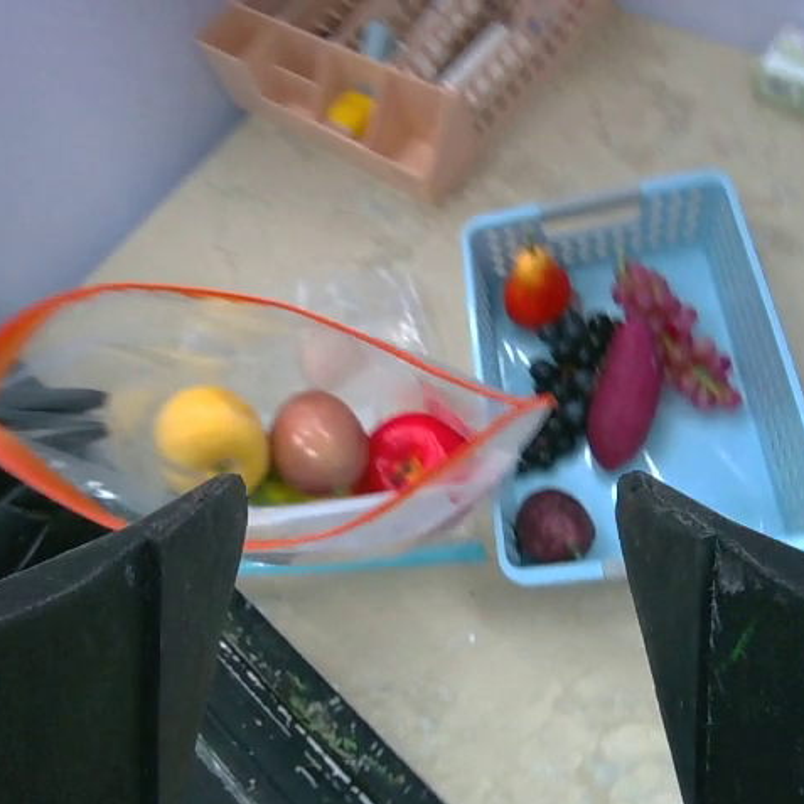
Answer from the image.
Right now, the sweet potato is 14.3 inches from the gripper tips.
Right now, the blue basket seen at (750, 462) is 16.6 inches from the gripper tips.
Right now, the red pepper seen at (413, 442) is 10.0 inches from the gripper tips.
